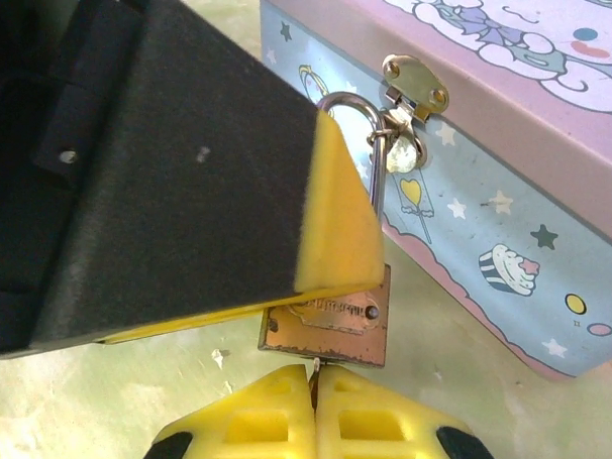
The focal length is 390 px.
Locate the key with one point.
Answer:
(314, 367)

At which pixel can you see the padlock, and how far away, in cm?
(329, 331), 8.9 cm

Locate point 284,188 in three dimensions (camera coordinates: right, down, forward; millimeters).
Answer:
(-4, -7, 66)

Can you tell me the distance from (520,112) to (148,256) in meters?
0.085

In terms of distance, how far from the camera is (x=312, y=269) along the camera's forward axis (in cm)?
6.5

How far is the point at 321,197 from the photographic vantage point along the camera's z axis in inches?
2.71

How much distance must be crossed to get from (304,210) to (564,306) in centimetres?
8.5

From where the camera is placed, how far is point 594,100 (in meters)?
0.093

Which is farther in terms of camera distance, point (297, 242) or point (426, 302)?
point (426, 302)

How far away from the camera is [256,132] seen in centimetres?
6.7

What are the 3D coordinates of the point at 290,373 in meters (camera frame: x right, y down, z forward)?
(-0.003, 0.031, 0.085)

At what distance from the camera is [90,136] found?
6.0 cm

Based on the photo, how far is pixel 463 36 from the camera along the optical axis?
0.108 m

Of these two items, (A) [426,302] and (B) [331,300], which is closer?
(B) [331,300]

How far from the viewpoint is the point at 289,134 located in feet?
0.229

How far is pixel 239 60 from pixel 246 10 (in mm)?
232

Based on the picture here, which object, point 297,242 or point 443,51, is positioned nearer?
point 297,242

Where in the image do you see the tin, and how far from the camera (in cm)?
(507, 182), 10.1 cm

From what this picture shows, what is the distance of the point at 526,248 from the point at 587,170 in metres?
0.029

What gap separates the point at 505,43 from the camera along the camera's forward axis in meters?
0.107
